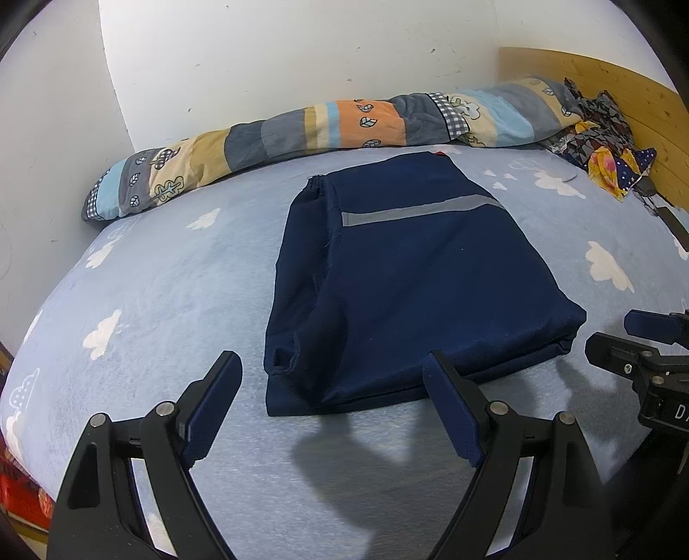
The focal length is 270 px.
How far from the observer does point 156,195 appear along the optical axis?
2.039 feet

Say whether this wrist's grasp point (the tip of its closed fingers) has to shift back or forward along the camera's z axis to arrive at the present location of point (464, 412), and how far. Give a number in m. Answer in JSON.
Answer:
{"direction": "back", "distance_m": 0.060}

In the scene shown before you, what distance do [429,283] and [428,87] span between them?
1.213 meters

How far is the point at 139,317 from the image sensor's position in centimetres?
28.6

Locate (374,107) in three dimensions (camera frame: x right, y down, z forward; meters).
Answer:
(0.112, -0.462, 0.591)

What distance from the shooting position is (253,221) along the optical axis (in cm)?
41.4

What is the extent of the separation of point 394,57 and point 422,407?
126.8 centimetres

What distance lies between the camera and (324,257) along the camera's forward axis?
0.230m

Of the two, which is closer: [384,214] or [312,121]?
[384,214]

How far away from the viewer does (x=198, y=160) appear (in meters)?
0.606

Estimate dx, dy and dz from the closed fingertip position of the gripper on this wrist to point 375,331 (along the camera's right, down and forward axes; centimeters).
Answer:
(2.9, -0.1, 4.8)

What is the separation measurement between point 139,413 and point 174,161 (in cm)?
68.4

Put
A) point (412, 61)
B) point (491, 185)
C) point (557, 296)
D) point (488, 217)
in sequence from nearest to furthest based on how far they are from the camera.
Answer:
point (557, 296) < point (488, 217) < point (491, 185) < point (412, 61)

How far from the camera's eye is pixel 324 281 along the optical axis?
0.688 ft

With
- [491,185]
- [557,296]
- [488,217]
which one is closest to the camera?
[557,296]

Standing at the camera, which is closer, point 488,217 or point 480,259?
point 480,259

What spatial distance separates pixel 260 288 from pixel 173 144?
0.697m

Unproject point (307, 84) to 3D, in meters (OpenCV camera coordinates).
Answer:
(-0.106, -0.834, 0.891)

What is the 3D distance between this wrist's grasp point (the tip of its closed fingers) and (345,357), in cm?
4.2

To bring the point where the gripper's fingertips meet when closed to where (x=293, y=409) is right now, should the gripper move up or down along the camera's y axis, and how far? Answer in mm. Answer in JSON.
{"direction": "down", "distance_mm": 53}

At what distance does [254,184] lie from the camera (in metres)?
0.565

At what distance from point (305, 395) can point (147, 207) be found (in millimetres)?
791

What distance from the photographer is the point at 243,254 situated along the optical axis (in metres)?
0.345

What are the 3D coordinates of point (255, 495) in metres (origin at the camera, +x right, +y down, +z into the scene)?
(-0.051, 0.141, 0.130)

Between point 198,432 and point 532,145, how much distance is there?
3.126ft

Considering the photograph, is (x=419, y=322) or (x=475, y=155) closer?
(x=419, y=322)

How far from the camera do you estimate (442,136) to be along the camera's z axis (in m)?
0.580
